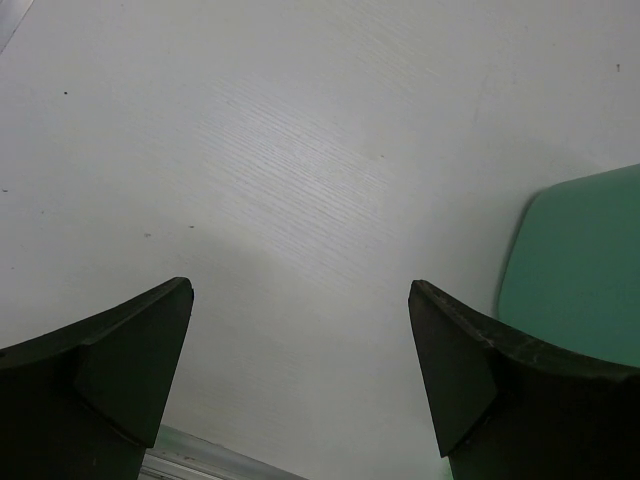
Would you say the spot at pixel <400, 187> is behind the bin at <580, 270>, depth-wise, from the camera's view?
Yes.
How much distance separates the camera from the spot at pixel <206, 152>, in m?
0.327 m.
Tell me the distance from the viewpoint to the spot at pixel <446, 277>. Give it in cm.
37.9 cm.
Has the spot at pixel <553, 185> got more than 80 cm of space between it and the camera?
No.
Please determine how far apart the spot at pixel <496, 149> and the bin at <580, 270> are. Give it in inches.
5.8 in.
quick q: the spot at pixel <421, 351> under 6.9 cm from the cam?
No.
